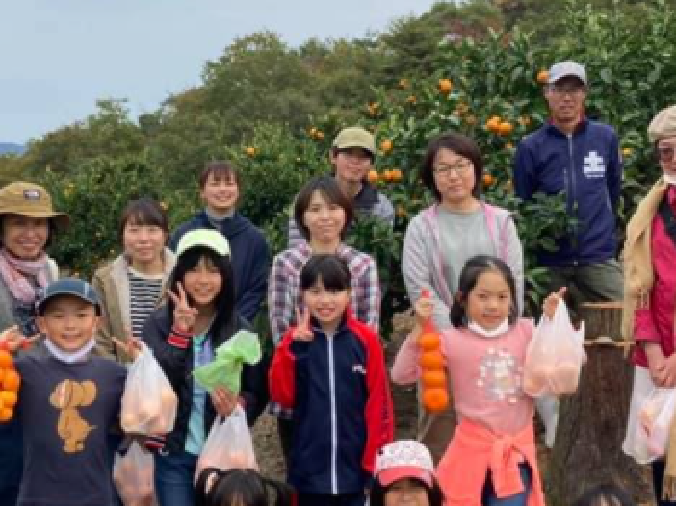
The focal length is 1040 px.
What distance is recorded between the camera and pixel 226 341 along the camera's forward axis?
3.73m

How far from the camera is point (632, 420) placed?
4.02 metres

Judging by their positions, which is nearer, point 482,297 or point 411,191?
point 482,297

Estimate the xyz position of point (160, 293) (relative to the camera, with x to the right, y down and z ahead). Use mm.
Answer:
(-719, 164, 4173)

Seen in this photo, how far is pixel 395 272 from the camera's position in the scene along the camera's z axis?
5321 millimetres

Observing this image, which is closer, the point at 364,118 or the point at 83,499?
the point at 83,499

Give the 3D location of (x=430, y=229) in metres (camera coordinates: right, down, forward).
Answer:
(0.36, -0.09, 4.09)

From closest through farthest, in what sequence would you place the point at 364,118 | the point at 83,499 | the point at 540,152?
the point at 83,499 → the point at 540,152 → the point at 364,118

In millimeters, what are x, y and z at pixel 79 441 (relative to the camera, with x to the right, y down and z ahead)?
(-875, 639, 3479)

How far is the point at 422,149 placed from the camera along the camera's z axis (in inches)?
223

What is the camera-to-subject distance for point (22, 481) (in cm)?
353

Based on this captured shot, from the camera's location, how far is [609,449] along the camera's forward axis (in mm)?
4871

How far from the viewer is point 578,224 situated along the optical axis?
16.5 feet

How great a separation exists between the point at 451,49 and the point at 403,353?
115 inches

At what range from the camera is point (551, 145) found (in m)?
5.03

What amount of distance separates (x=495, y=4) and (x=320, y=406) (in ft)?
97.0

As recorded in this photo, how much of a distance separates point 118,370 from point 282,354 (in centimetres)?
58

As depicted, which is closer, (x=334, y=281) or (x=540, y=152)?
(x=334, y=281)

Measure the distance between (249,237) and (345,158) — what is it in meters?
0.59

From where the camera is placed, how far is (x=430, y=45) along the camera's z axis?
2521cm

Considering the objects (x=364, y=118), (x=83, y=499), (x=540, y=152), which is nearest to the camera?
(x=83, y=499)

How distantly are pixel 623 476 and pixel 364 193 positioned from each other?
1806mm

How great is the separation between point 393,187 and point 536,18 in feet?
70.7
